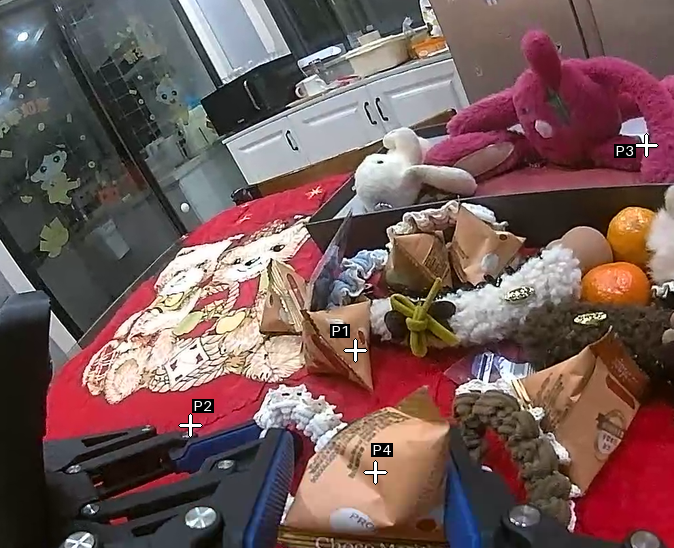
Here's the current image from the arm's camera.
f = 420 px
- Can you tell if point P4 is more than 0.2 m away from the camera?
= no
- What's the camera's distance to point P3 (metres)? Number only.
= 0.297
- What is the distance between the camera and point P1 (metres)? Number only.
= 0.224
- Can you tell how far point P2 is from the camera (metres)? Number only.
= 0.266
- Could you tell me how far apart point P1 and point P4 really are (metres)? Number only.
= 0.133
